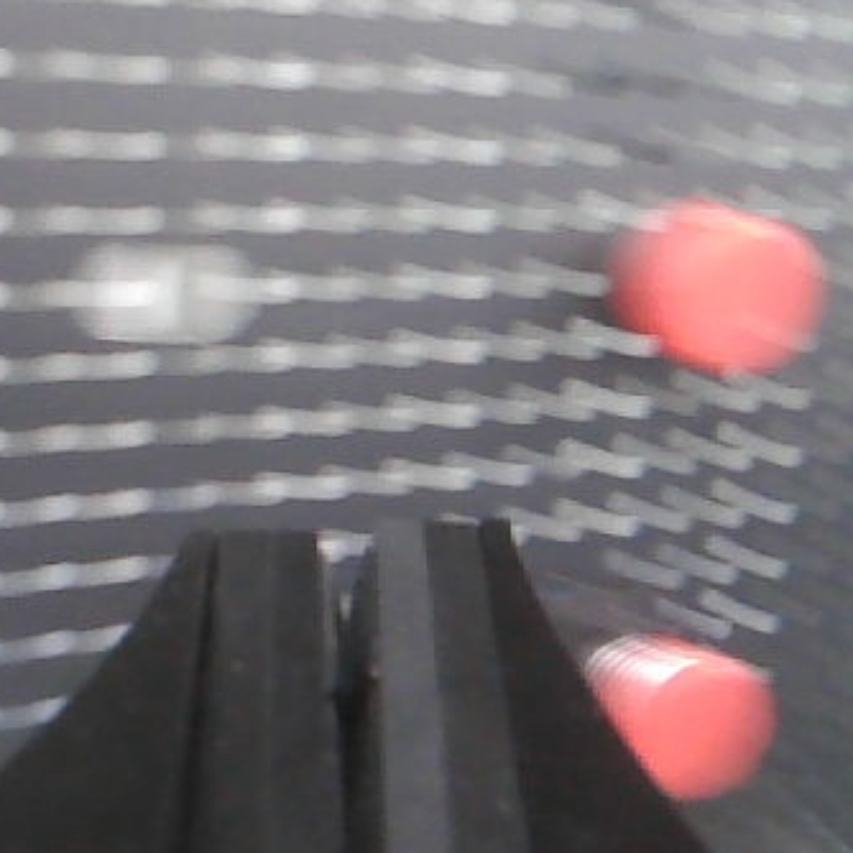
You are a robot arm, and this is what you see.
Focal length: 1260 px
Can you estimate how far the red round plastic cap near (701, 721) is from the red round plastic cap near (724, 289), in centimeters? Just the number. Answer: 11
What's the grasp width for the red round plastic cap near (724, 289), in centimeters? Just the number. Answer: 4
